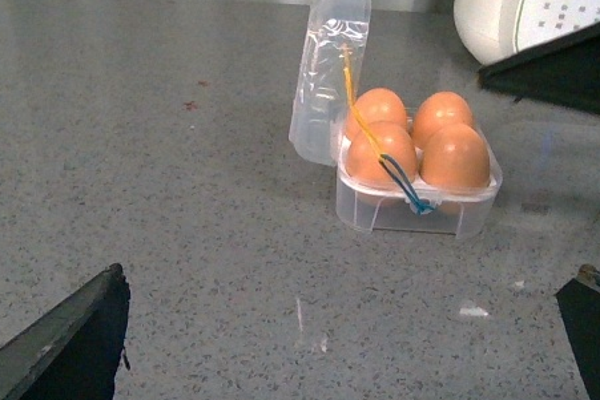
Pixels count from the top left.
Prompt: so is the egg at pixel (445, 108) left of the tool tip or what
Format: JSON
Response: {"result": false}

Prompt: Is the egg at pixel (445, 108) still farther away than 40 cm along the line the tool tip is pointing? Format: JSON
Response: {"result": false}

